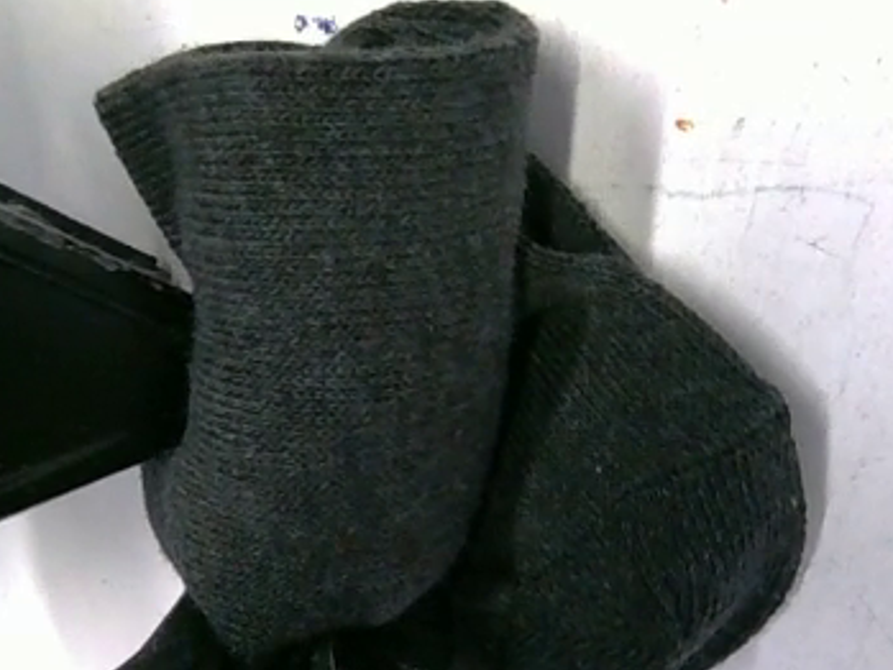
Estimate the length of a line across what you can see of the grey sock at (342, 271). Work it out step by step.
Actual span ≈ 6.2 cm
Edge pixels: (314, 50), (387, 620)
Apparent span = sqrt((387 - 314)^2 + (620 - 50)^2) = 575 px
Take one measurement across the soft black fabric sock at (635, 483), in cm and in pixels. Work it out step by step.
Actual span ≈ 3.4 cm
Edge pixels: (503, 440), (802, 538)
Apparent span = sqrt((802 - 503)^2 + (538 - 440)^2) = 315 px
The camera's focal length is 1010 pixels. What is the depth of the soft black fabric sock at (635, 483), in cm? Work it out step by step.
Depth = focal length * actual span / apparent span = 1010 * 3.4 / 315 = 10.9 cm
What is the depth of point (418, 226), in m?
0.099
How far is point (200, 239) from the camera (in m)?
0.102
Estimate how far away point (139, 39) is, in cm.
13.7
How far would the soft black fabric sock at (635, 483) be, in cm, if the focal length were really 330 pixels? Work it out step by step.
Depth = focal length * actual span / apparent span = 330 * 3.4 / 315 = 3.6 cm
